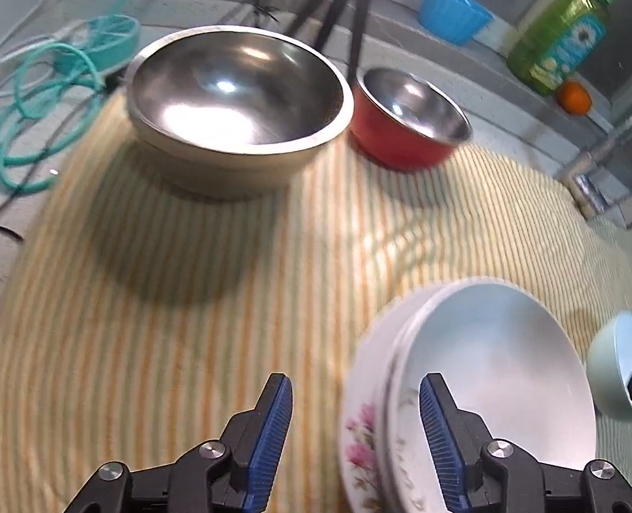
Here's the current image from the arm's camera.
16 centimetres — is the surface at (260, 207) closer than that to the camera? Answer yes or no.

No

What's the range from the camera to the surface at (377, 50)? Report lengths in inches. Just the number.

17.0

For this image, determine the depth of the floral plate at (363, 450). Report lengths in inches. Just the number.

6.1

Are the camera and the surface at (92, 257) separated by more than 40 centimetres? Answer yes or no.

No

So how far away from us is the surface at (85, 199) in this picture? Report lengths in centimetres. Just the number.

20.3

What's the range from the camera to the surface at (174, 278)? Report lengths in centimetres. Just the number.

19.9

